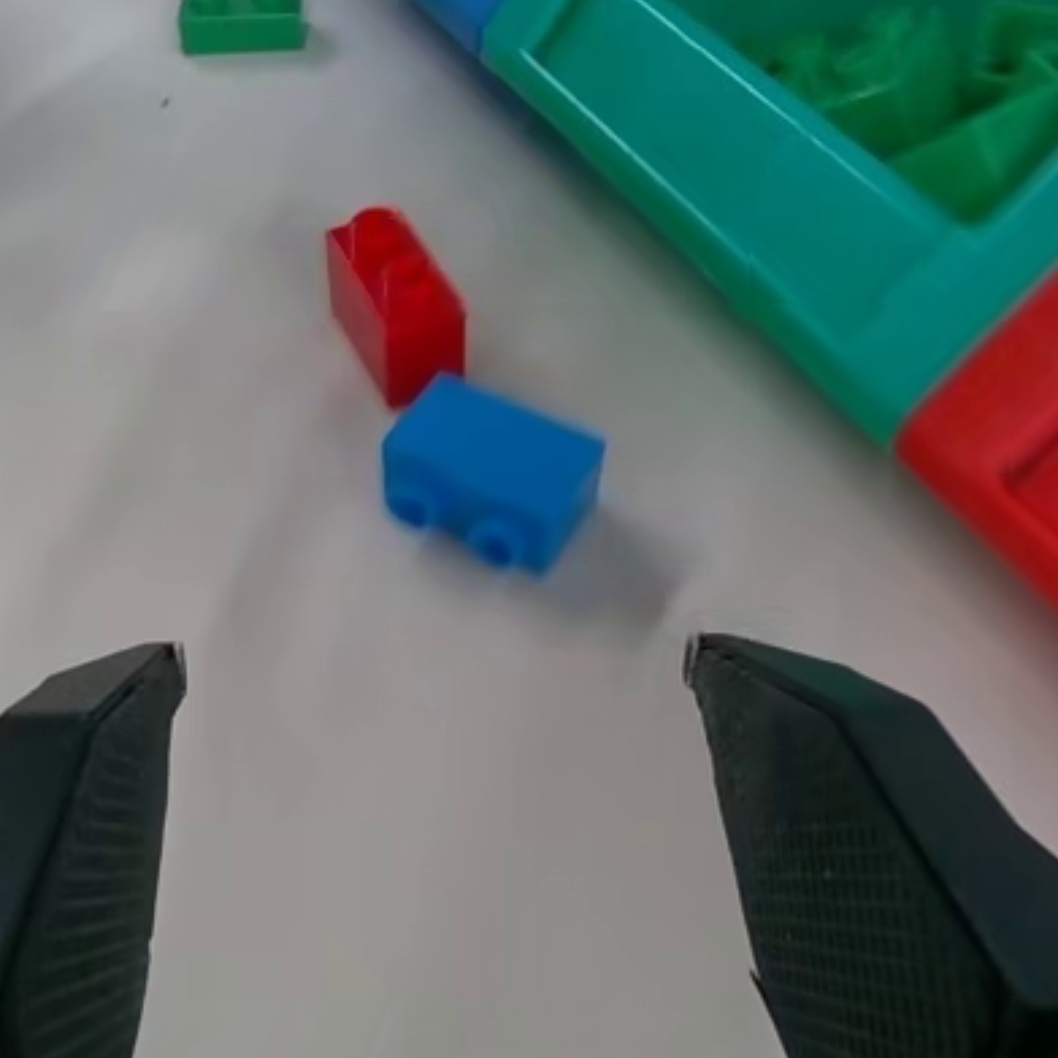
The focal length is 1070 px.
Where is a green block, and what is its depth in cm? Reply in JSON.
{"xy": [242, 14], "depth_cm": 26.3}
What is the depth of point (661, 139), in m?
0.186
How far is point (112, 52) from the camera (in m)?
0.272
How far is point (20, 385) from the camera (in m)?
0.204
